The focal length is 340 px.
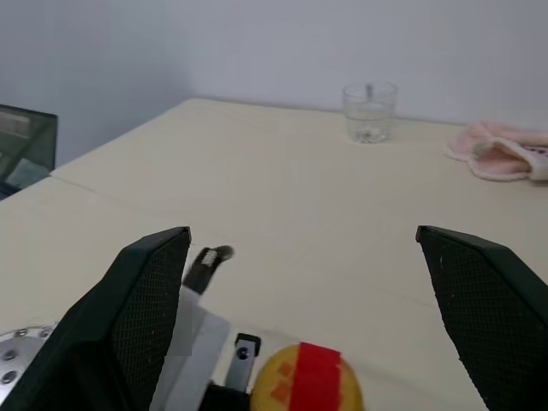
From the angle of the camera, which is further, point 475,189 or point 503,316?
point 475,189

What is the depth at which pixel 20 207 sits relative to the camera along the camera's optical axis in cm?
53.6

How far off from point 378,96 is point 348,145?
0.309 ft

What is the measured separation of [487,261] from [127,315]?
0.075m

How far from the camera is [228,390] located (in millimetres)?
142

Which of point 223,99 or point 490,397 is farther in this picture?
point 223,99

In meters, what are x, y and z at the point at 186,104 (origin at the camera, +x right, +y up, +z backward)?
(-0.211, 0.253, -0.844)

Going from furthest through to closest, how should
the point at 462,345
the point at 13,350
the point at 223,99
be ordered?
the point at 223,99
the point at 13,350
the point at 462,345

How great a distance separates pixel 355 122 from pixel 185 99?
50.0 cm

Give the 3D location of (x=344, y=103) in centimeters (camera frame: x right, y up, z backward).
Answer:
(12.2, 16.7, -55.4)

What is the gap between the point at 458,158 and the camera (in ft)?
1.579

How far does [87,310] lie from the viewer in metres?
0.061

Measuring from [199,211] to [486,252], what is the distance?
41.4 centimetres

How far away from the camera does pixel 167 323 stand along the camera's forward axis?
0.082 m

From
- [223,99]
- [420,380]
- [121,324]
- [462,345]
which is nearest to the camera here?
[121,324]

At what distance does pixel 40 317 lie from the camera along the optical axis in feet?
1.128

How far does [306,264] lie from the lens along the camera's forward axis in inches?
14.04

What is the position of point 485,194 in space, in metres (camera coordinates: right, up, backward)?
(0.266, 0.013, -0.414)

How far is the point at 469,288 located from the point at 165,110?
3.075 ft

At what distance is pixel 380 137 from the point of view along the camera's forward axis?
1.826ft

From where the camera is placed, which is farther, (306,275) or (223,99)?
(223,99)

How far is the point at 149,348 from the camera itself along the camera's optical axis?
71mm
